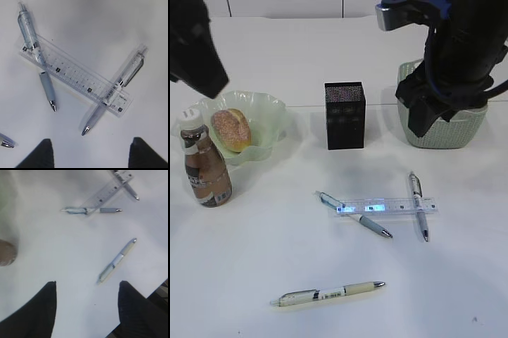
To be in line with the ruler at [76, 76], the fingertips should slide 1.5 centimetres left.
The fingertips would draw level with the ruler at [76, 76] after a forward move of 18.0 centimetres.
